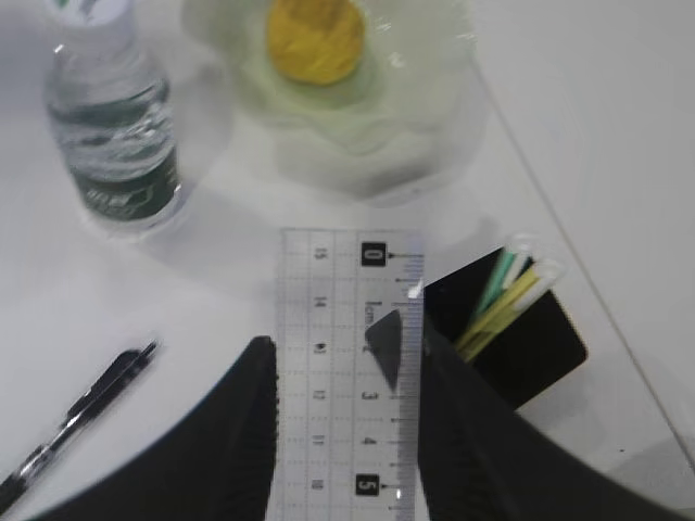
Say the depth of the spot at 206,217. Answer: 37.1 centimetres, roughly.
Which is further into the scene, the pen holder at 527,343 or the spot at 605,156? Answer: The spot at 605,156 is more distant.
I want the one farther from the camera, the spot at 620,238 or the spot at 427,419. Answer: That would be the spot at 620,238.
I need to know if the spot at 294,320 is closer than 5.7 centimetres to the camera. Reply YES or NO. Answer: NO.
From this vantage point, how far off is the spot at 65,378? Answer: 31.4 centimetres or so.
